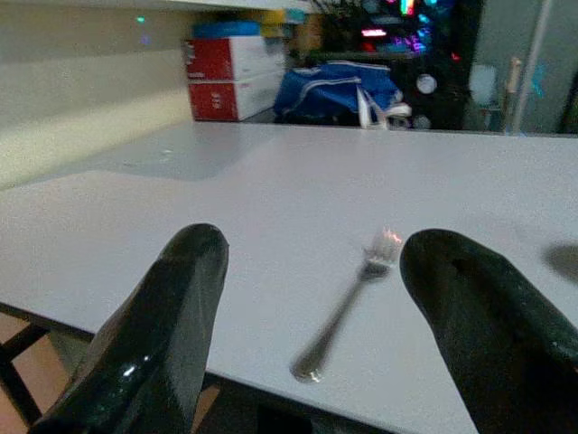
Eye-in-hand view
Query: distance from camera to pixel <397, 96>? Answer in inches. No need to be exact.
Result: approximately 38 inches
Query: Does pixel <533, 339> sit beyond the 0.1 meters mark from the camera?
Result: no
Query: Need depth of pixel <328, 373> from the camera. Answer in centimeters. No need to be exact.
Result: approximately 25 centimeters
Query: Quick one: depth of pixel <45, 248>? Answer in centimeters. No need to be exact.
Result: approximately 42 centimeters
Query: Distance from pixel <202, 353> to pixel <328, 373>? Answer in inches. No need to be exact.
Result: approximately 7 inches
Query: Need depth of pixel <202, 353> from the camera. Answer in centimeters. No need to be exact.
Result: approximately 8 centimeters
